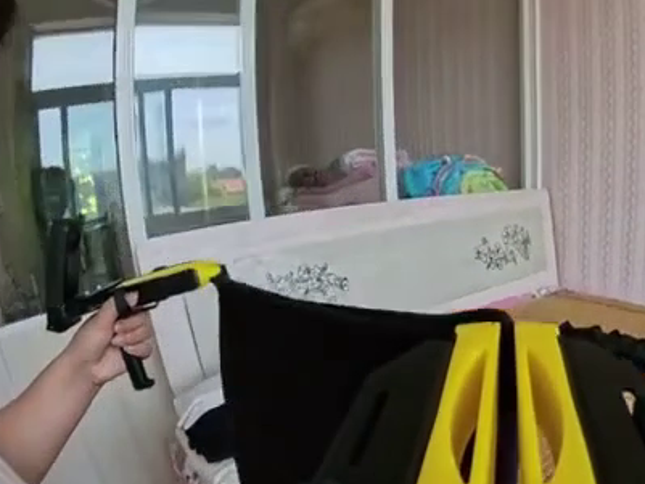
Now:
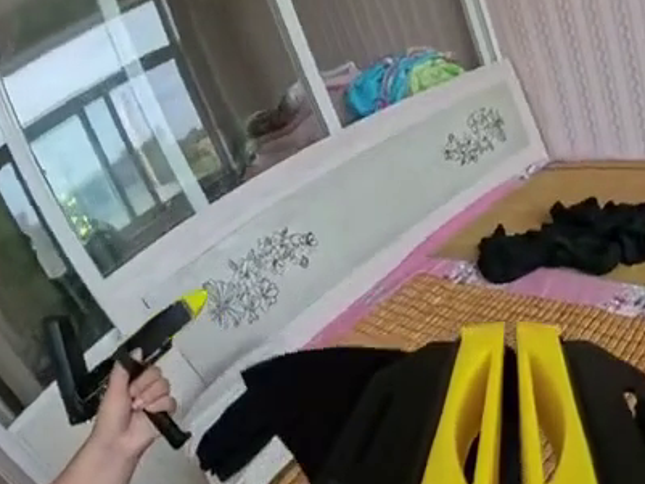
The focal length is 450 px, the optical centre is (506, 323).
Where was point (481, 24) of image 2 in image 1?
[533, 154]
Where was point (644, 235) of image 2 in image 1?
[643, 362]
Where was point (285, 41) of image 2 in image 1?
[375, 108]
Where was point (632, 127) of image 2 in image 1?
[641, 276]
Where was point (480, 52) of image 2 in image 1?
[524, 178]
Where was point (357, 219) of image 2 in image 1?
[389, 284]
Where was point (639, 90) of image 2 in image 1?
out of view
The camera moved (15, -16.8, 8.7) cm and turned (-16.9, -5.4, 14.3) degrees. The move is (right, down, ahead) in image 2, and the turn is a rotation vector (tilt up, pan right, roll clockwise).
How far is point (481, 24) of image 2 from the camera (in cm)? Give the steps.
In image 1: (533, 154)
Lens distortion: too large to triangulate
Depth ≈ 188.4 cm
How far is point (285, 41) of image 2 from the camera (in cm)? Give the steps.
In image 1: (375, 108)
Lens distortion: too large to triangulate
Depth ≈ 133.5 cm
